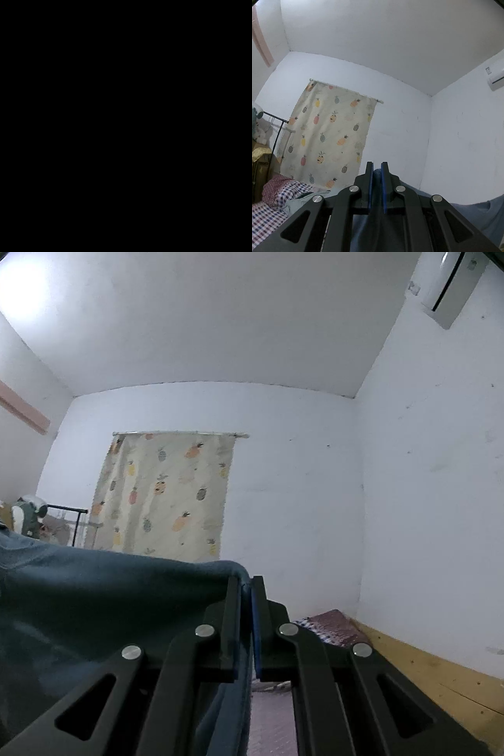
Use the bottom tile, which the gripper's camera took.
The camera sees point [61, 527] at a depth of 1.6 metres.
Measured from the camera, point [323, 343] is 1.5 metres away.
Behind point [377, 437], at a greater camera distance, sits point [354, 408], by 0.4 metres.
The range from the camera to point [343, 522] is 1.7 metres.
The distance from the camera to point [358, 530] is 1.7 metres.
